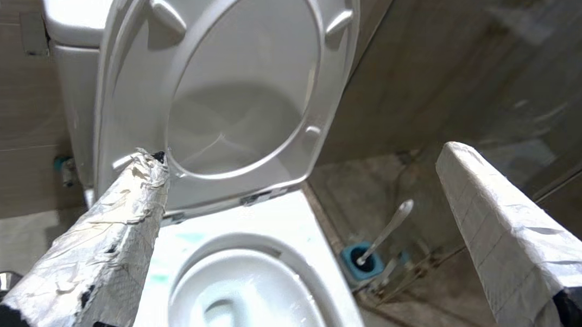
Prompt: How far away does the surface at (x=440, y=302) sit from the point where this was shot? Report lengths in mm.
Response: 1187 millimetres

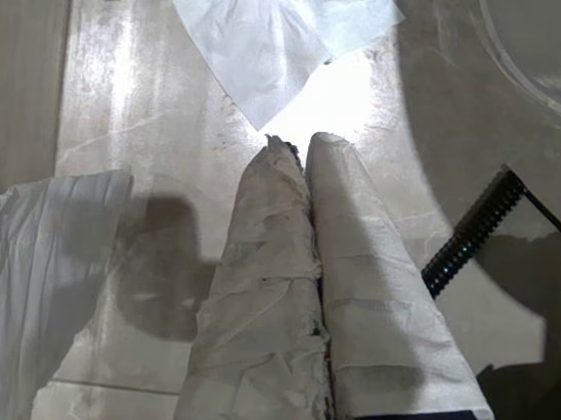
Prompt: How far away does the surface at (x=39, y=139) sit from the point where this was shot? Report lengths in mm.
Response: 539 millimetres

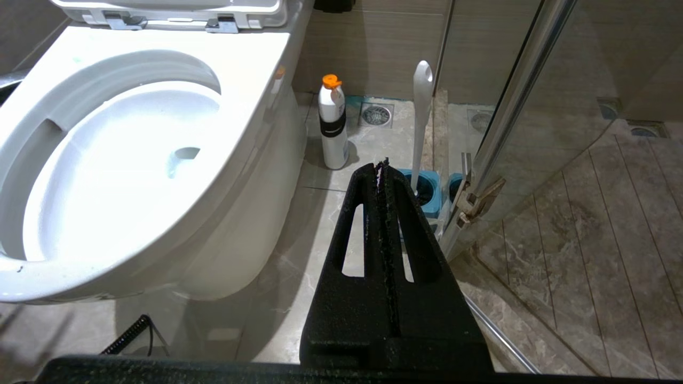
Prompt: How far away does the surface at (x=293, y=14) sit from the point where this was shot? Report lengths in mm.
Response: 584 millimetres

